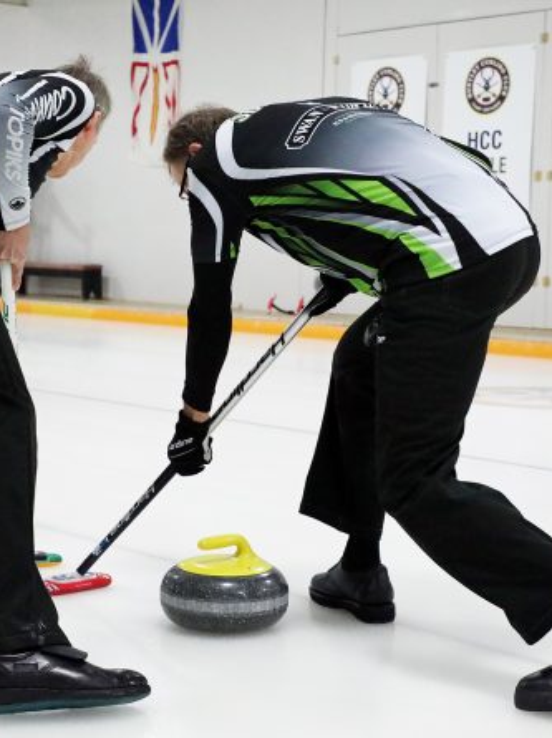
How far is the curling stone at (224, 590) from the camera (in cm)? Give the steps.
Edge pixels: (159, 586), (289, 586)
Real size: about 25.2 cm
Size in the image = 289 - 159 = 130 px
Focal length: about 1320 px
Distance = focal length * real size / size in the image = 1320 * 25.2 / 130 = 255.9 cm
